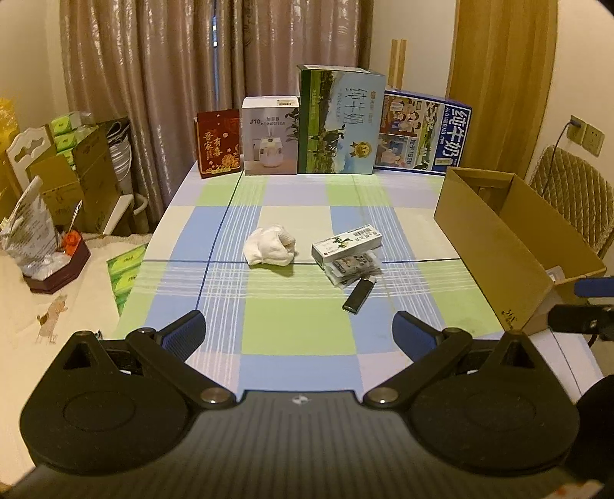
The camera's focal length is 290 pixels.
Range to the crumpled white cloth at (x=269, y=250)?
Answer:
17.1 inches.
Range to the dark tray at (x=58, y=269)?
Answer:
27.7 inches.
Range to the black lighter at (x=359, y=294)?
Answer:
16.4 inches.
Range to the spot at pixel (x=192, y=250)?
Answer:
19.3 inches.
